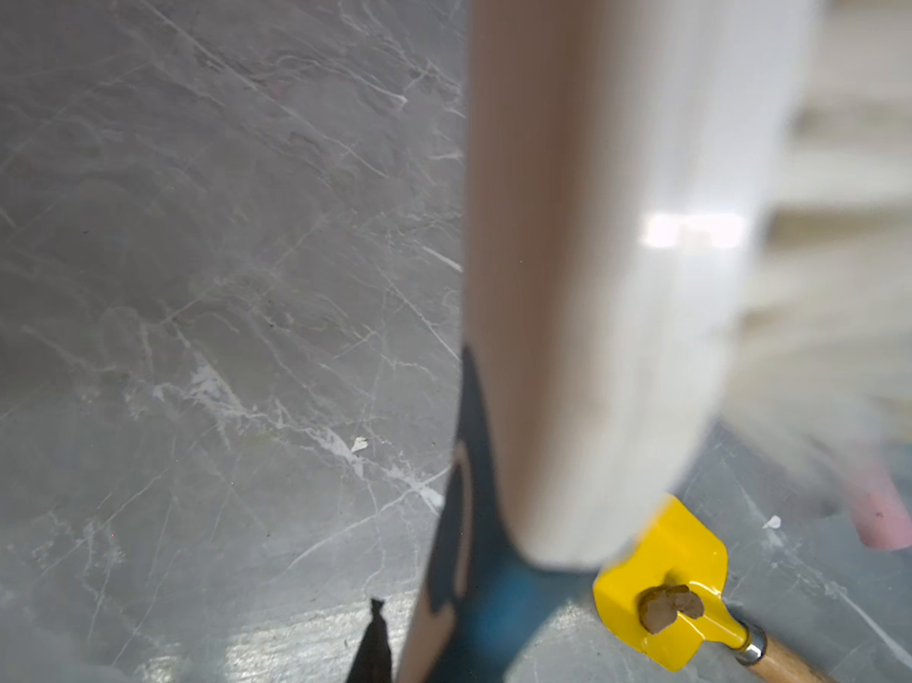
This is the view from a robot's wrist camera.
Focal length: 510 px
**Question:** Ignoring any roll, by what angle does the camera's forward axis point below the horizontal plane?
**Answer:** Approximately 70°

